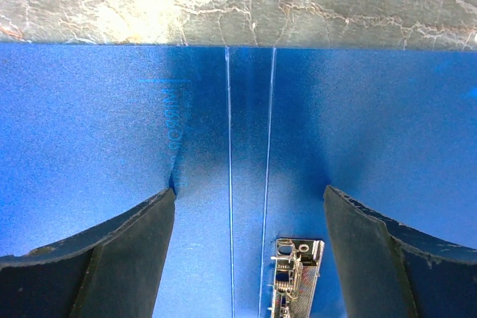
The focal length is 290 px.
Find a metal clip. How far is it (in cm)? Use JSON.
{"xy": [297, 260], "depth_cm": 17.2}
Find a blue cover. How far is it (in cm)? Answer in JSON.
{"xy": [102, 122], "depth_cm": 13.1}
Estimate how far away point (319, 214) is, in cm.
16.0
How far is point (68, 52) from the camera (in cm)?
11.6
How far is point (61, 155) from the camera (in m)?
0.139
